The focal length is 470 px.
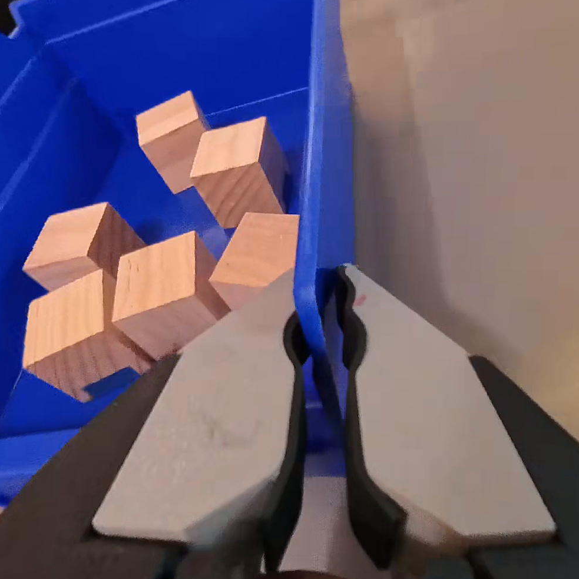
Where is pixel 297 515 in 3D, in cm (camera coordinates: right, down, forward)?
(0.2, 3.8, 7.9)

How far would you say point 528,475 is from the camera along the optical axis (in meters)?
0.07

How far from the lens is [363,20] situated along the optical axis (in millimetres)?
381

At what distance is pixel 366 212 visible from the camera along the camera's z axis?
0.824 feet

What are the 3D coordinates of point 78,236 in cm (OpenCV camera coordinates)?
(-10.0, -2.4, 23.9)

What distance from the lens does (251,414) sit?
0.08 m

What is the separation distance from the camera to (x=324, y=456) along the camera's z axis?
0.14m

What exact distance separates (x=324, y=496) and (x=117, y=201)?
24.1cm

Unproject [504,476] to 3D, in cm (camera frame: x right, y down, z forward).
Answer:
(3.3, 2.8, 6.8)

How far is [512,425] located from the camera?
0.250 ft

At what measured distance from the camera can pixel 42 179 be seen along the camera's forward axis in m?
0.30

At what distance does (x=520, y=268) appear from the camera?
0.20 m

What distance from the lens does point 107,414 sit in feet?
0.27
